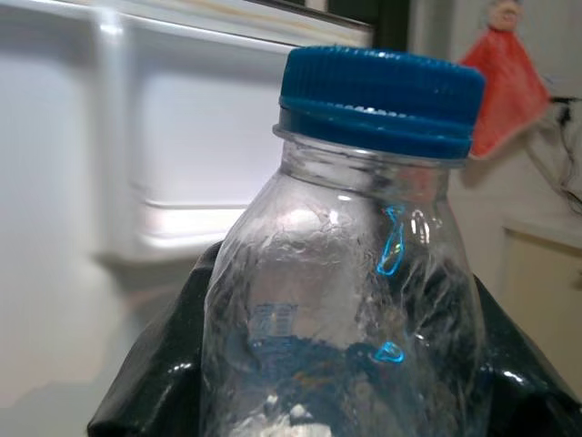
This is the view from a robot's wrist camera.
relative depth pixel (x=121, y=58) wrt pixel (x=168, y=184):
-4.1cm
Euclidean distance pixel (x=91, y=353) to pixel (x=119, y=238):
9.1cm
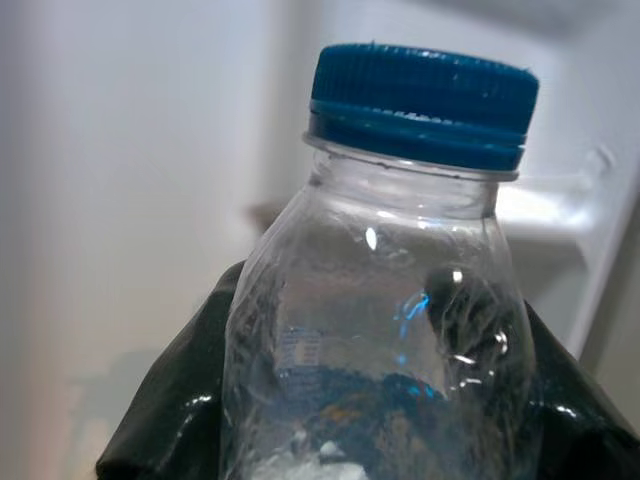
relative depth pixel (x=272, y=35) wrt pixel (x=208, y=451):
15.2cm
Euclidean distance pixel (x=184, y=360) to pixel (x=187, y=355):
0.1cm
